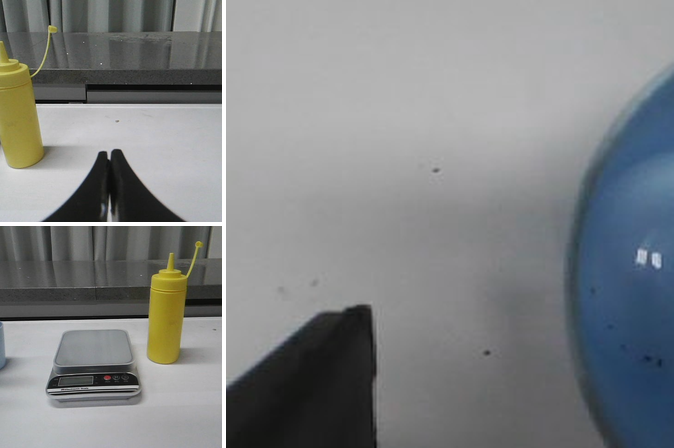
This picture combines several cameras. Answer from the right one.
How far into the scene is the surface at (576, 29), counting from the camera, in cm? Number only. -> 19.9
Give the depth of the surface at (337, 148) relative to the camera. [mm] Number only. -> 198
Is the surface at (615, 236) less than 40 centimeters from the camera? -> yes
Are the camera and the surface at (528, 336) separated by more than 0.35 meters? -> no
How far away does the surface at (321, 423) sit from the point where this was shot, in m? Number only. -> 0.104
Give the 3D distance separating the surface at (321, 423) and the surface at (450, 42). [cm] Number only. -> 11.5
